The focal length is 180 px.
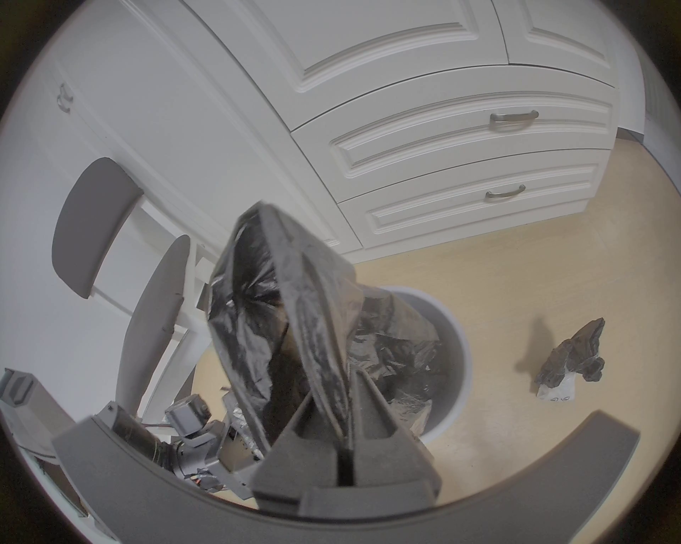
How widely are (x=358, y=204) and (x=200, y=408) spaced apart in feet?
1.43

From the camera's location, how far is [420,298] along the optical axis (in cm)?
24.2

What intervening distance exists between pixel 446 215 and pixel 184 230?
769mm

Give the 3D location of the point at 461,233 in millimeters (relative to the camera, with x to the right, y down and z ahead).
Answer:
(351, -112, 465)

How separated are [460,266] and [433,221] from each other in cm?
15.3

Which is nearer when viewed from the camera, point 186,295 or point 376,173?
point 186,295

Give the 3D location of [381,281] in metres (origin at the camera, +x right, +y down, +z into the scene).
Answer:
(0.128, 0.028, 0.555)

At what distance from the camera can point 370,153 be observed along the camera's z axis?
297 millimetres

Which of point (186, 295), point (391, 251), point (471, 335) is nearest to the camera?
point (186, 295)

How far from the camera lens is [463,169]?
30.0 centimetres

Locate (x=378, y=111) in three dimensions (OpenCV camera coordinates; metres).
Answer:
(0.061, -0.256, 0.232)

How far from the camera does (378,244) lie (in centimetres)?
52.3

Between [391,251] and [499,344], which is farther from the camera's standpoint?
[391,251]

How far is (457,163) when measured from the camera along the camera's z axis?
0.29 meters

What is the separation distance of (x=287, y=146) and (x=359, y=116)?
0.452 feet

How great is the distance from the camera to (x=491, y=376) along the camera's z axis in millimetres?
300

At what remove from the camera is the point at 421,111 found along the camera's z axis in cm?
22.2

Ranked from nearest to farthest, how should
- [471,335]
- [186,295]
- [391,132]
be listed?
1. [186,295]
2. [391,132]
3. [471,335]

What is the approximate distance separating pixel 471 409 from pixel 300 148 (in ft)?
2.08

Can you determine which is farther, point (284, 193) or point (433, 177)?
point (284, 193)

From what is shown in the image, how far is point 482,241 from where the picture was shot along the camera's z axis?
1.494ft

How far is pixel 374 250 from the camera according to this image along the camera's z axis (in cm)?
55.4

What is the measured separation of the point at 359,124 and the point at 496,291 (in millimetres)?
488
